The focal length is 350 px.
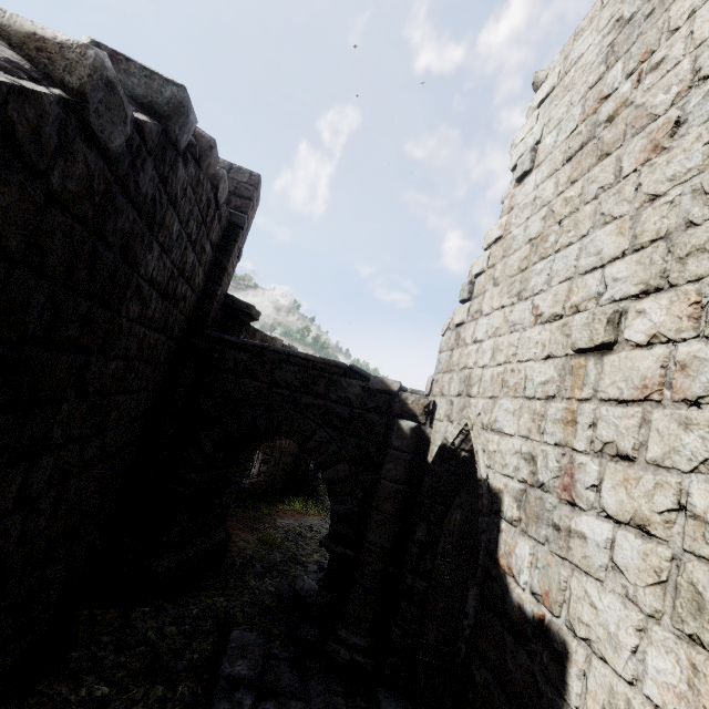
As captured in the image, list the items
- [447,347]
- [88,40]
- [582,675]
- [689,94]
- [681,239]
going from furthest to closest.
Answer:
[447,347]
[88,40]
[689,94]
[681,239]
[582,675]

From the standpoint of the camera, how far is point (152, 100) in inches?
130

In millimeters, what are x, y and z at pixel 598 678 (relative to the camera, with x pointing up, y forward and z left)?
(-2023, 2213, -1525)

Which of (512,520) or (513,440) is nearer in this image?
(512,520)

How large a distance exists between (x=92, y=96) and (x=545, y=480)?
4391 mm

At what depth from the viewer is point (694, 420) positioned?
6.86ft

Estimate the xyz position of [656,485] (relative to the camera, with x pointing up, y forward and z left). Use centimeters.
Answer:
(-81, 220, -187)

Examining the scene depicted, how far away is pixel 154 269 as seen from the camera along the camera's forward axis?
4.35 meters

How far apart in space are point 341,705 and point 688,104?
745cm

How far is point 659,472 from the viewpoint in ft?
7.22

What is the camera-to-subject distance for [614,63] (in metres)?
3.87

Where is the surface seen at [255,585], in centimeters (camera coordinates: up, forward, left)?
(-510, 782, 219)

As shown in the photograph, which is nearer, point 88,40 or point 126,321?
point 88,40

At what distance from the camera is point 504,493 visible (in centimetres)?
365

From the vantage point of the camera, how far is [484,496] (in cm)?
387

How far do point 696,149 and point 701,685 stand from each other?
10.9ft

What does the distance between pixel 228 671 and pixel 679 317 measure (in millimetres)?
6375

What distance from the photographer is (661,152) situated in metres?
2.88

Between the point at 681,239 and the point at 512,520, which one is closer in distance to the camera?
the point at 681,239

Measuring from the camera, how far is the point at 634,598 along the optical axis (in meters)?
2.14

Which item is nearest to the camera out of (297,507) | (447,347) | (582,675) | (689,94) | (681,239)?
(582,675)

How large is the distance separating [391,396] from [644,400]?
4.10m

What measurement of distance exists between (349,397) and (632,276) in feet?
14.9
